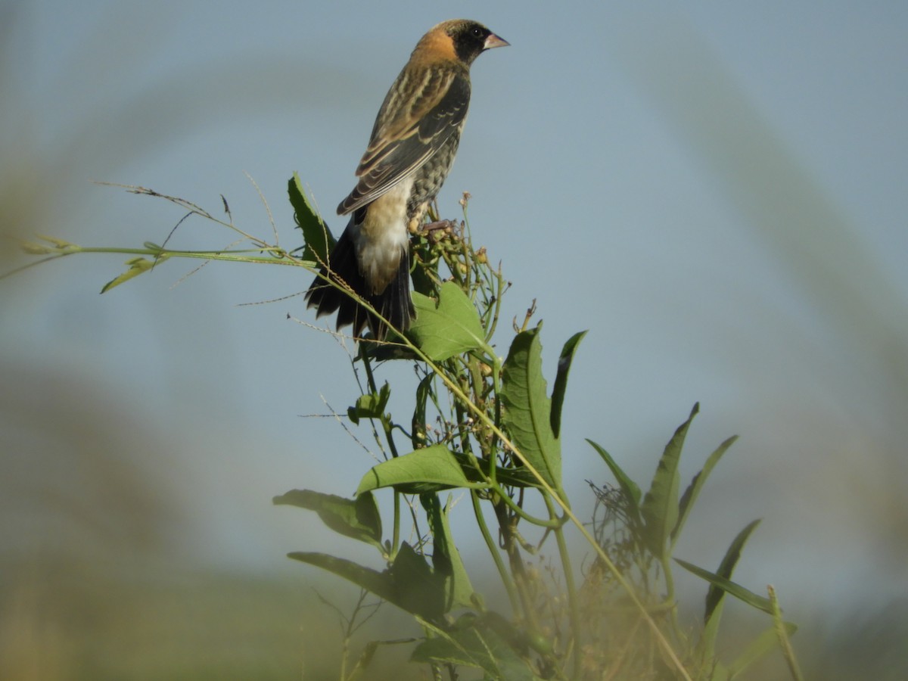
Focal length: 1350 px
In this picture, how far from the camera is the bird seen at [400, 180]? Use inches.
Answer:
Depth: 24.9 inches.
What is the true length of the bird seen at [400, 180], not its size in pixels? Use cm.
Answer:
It's 16.0 centimeters long.
